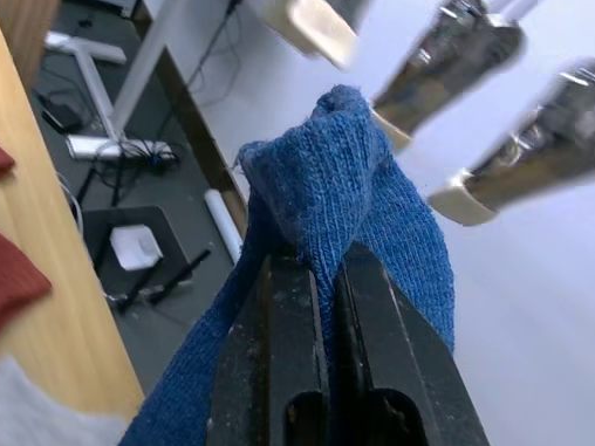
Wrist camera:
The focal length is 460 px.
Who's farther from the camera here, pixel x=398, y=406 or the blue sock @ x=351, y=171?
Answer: The more distant is the blue sock @ x=351, y=171.
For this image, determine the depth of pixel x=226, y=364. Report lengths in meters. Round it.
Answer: Around 0.07 meters.
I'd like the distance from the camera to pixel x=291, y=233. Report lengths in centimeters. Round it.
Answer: Its depth is about 9 centimeters.
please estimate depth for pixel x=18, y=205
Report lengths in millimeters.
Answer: It's roughly 263 millimeters from the lens.
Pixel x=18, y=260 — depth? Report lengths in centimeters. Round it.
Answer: It's roughly 24 centimeters from the lens.
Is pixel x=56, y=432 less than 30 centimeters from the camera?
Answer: Yes.
